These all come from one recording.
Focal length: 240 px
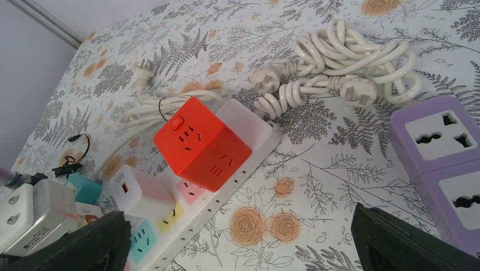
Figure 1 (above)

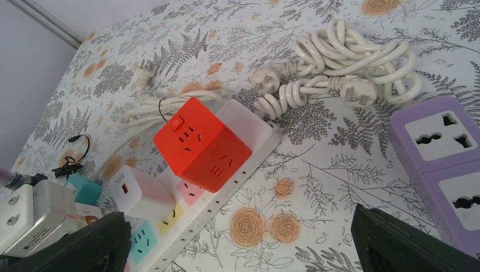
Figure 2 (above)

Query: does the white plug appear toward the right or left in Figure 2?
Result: left
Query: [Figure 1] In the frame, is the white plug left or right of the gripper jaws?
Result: left
